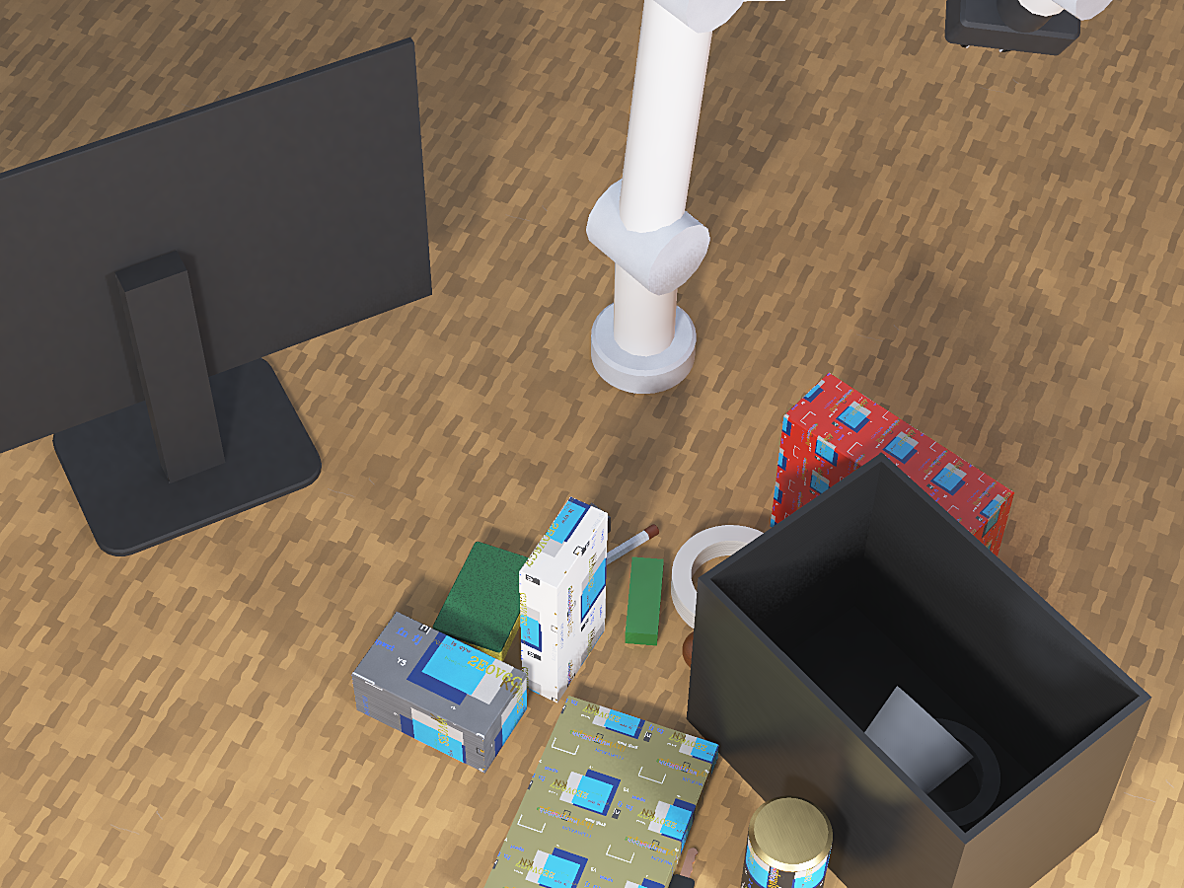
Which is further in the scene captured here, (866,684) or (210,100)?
(210,100)

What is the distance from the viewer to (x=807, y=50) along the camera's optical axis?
8.151 feet

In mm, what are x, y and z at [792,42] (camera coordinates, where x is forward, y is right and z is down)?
(2492, 220, -440)

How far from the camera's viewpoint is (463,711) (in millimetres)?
1905

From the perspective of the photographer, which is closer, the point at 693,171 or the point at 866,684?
the point at 866,684

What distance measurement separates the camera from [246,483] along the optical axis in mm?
2109

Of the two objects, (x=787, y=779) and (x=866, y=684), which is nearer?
(x=787, y=779)

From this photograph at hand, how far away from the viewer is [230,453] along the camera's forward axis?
6.991ft

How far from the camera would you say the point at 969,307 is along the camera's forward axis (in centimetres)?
226.2

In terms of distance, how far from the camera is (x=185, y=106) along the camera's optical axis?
2.424 meters

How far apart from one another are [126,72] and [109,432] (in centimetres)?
50.1

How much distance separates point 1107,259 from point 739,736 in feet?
2.344

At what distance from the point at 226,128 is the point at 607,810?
64.4cm

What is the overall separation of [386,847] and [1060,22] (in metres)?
1.018

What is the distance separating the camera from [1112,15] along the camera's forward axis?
2.523 meters

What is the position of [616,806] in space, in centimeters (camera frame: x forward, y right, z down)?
(189.3, 2.0, 30.3)

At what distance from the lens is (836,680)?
1.995m
